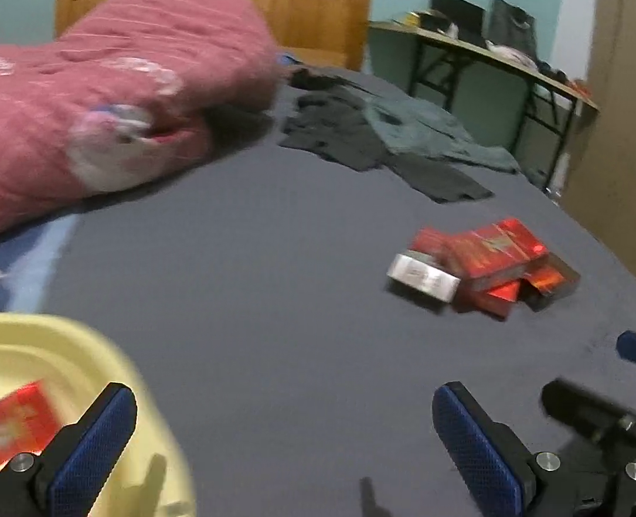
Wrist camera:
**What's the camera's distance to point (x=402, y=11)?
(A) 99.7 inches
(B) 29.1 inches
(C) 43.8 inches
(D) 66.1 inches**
D

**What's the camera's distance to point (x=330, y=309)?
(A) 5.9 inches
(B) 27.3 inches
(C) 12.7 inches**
C

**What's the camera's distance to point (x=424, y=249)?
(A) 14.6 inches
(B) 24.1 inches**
A

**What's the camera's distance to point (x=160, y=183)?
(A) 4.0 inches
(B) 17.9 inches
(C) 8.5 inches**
B

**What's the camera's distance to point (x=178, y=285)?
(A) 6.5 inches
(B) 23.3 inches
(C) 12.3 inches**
C

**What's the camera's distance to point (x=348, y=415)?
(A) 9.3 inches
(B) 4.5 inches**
A

